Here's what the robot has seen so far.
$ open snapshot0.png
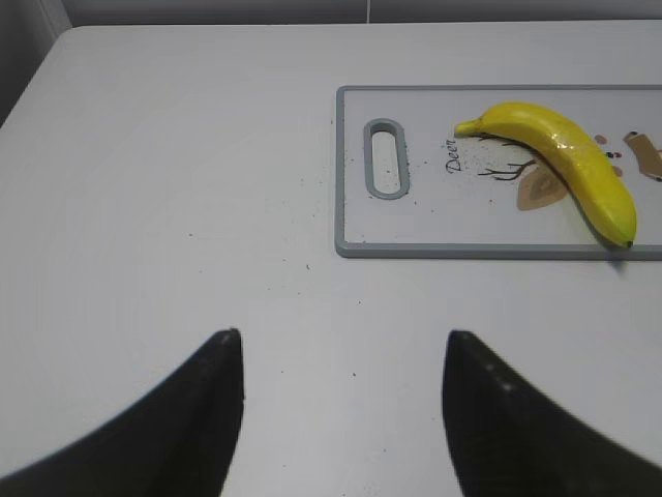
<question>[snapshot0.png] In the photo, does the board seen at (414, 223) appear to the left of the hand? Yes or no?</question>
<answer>No</answer>
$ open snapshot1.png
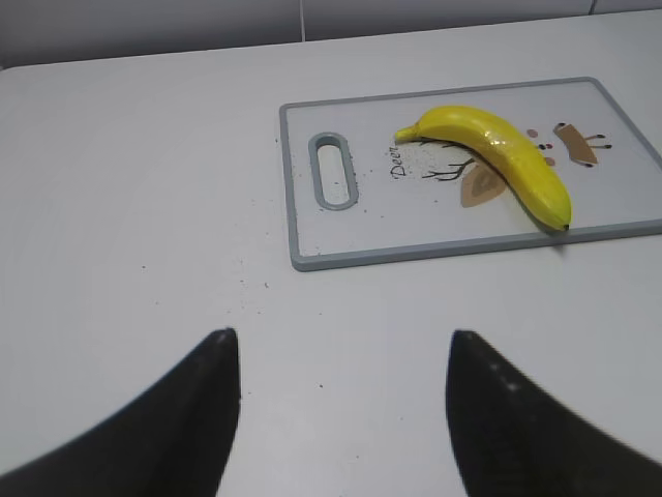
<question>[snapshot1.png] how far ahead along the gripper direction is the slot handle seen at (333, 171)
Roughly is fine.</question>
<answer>387mm</answer>
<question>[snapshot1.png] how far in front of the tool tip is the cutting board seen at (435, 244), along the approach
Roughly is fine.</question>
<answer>302mm</answer>
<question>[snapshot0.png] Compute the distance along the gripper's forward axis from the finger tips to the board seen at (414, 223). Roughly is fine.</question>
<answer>310mm</answer>
